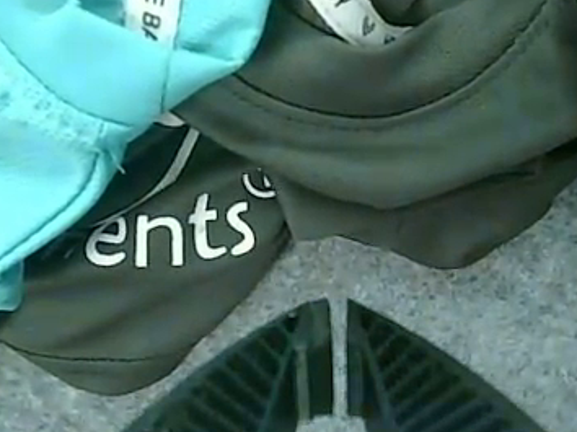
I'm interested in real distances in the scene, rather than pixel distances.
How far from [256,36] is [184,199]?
5.5cm

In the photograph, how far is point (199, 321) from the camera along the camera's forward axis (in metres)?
0.213

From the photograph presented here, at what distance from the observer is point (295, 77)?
154 millimetres

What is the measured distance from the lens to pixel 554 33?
166 mm

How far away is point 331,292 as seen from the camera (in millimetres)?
221

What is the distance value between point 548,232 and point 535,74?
0.187 ft

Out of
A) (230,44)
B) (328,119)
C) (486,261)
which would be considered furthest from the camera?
(486,261)

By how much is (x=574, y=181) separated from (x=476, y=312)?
48mm

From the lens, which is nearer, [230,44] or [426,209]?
[230,44]

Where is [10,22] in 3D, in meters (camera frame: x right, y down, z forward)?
(-0.050, -0.035, 0.140)

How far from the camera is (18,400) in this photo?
24.3 cm

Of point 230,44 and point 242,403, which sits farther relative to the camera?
point 230,44

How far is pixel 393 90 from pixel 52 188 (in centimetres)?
7.4

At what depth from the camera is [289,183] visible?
0.564 ft

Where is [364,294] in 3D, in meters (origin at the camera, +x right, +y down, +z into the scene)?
(0.023, 0.023, 0.219)

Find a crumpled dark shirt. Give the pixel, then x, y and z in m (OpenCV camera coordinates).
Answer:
[406,114], at (0.027, -0.023, 0.167)

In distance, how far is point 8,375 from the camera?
0.241 m

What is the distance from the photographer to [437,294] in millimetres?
215
